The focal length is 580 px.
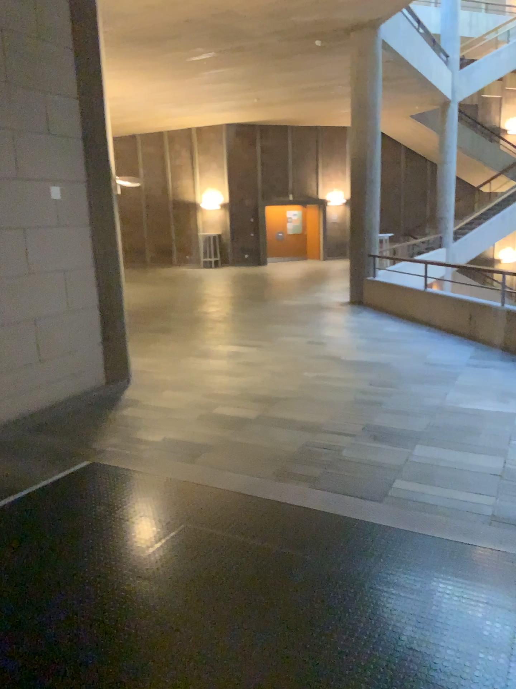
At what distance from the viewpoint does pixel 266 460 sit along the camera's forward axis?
4012 millimetres

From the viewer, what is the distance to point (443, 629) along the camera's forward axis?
89.1 inches

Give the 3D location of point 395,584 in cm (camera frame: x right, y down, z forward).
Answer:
(61, 110, 256)

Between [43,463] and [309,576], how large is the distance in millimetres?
2279

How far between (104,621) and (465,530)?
1.87 metres

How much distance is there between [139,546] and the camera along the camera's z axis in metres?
2.89

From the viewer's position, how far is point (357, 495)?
3465 millimetres

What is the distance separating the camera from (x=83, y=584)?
8.43 ft

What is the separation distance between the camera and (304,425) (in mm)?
4656

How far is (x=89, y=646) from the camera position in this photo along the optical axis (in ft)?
7.16

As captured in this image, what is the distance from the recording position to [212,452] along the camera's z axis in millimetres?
4160

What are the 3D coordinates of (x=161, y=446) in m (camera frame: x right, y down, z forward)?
(-0.71, 0.81, 4.28)

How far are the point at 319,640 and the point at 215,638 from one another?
0.40 metres

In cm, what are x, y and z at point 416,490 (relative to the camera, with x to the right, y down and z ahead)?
(97, 93, 351)

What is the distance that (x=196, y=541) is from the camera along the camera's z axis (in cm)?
294
